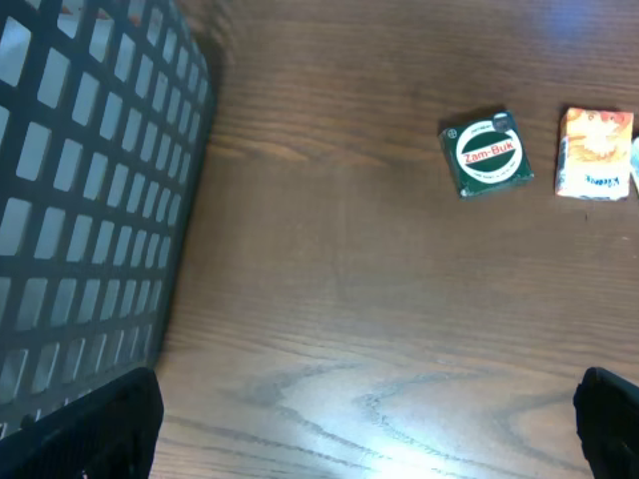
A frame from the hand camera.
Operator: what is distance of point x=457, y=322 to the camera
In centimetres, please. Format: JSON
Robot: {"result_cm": 37.0}
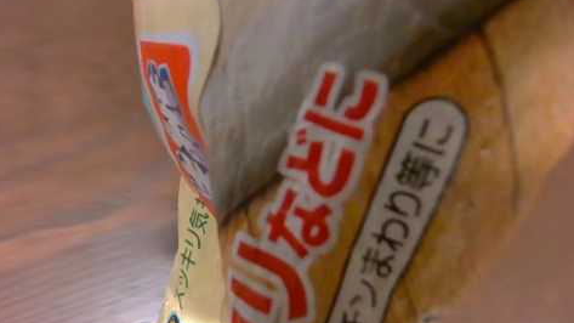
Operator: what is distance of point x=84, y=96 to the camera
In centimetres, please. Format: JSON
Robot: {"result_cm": 20.6}
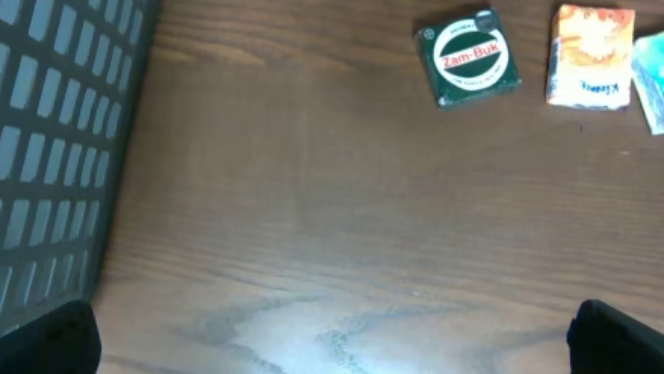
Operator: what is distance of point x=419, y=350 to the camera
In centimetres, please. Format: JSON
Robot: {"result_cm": 38.1}
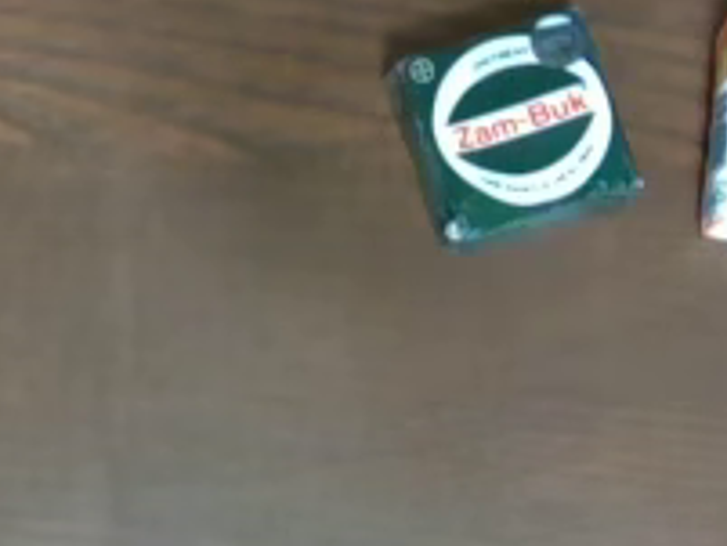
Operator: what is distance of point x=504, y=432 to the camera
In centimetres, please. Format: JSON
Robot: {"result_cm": 39.4}
